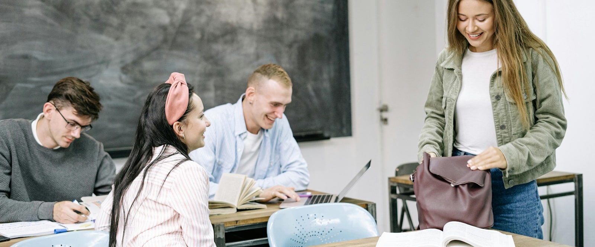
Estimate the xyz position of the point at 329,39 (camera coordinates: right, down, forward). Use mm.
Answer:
(269, -709, 4234)

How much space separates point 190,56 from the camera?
3605mm

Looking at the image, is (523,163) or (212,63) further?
(212,63)

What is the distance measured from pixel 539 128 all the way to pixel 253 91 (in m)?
1.60

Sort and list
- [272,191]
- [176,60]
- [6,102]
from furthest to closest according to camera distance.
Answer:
[176,60], [6,102], [272,191]

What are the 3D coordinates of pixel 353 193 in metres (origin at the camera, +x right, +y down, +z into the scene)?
(0.50, 0.63, 4.52)

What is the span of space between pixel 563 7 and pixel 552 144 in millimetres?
2032

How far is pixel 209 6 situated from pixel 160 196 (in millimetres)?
2483

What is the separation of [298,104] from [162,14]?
1.26 meters

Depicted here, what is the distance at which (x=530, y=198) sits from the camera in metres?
1.77

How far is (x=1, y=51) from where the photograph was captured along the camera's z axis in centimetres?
297

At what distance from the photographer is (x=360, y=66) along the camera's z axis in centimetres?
443

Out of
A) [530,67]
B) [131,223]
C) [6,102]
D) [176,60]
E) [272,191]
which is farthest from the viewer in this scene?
[176,60]

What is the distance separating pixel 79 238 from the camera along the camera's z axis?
1749 millimetres

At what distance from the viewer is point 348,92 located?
171 inches

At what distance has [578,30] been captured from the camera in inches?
128

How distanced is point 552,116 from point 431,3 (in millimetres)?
2833

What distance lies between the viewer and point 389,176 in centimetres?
468

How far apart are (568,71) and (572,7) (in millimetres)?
415

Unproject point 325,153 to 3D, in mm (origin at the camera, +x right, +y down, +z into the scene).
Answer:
(241, 254, 4305)

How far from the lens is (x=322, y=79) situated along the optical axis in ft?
13.8

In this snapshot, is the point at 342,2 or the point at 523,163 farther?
the point at 342,2
